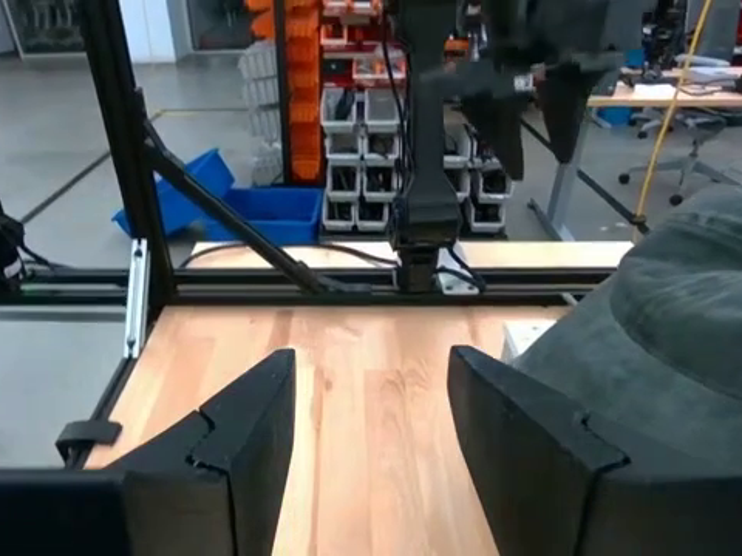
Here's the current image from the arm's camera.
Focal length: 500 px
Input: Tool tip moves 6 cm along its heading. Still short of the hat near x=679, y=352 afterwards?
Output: Yes
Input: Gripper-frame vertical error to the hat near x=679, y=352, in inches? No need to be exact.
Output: 3 in down
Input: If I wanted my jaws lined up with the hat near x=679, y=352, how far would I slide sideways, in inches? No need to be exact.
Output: 7 in right
